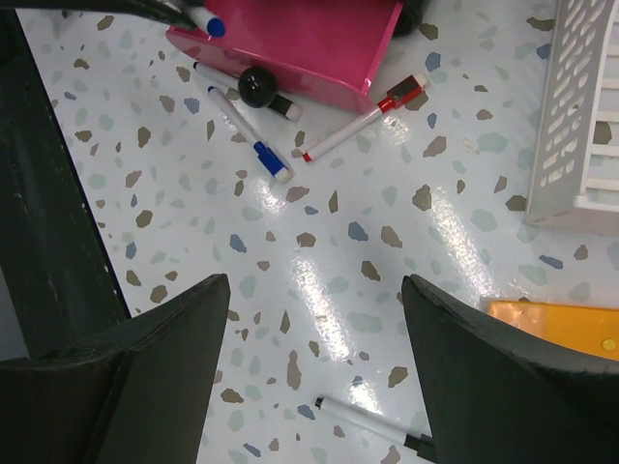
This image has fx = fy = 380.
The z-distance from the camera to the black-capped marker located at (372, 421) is 11.4 in.
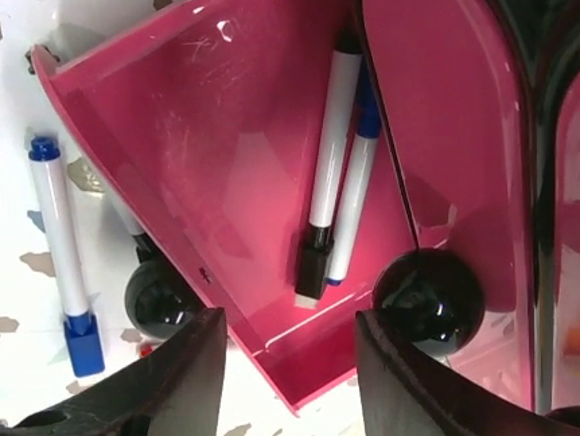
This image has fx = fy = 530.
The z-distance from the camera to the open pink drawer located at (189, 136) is 7.1 in.
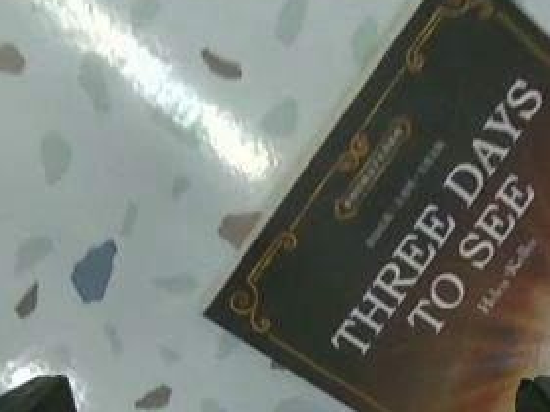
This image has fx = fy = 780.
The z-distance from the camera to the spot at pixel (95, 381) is 10.2 in.
